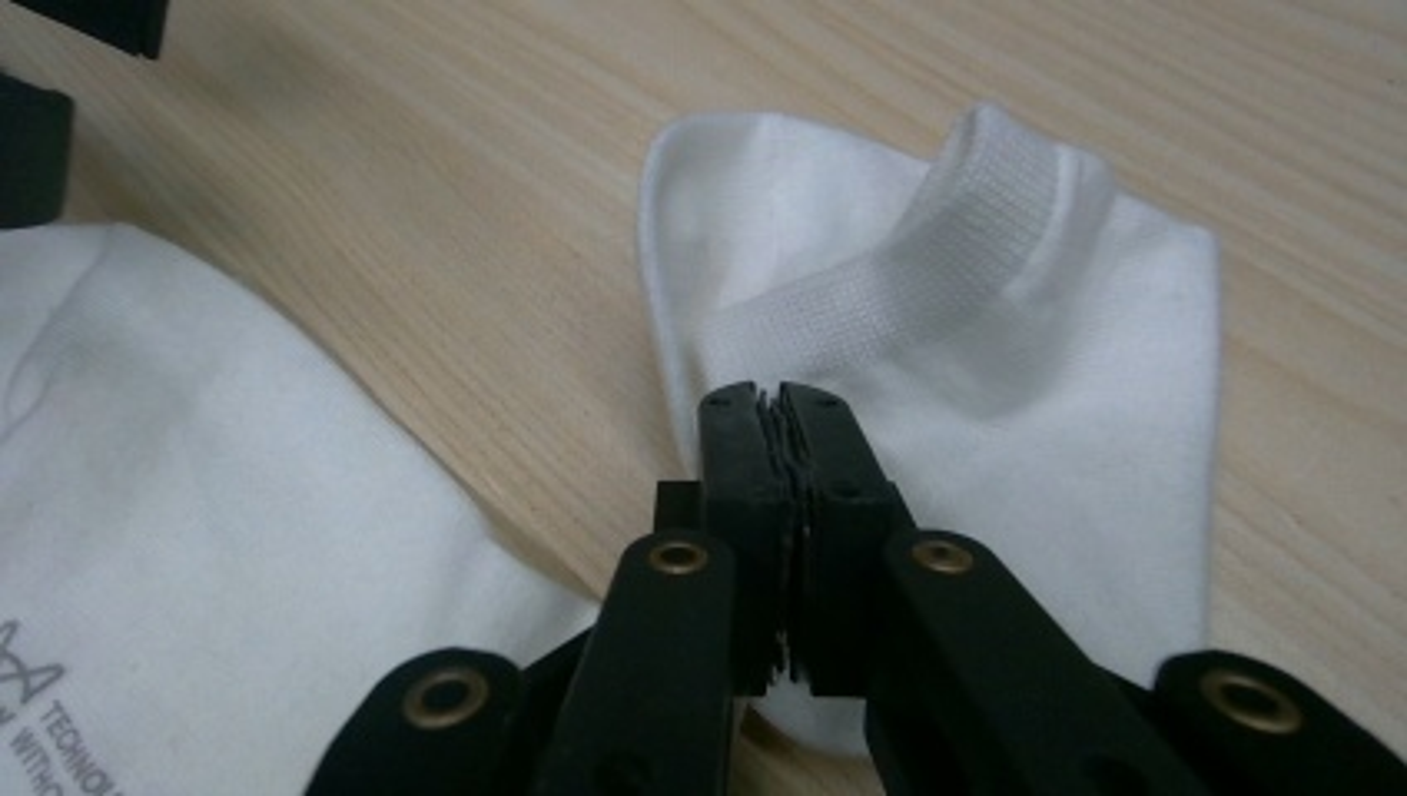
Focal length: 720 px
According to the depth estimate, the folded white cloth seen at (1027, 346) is 11cm from the camera.
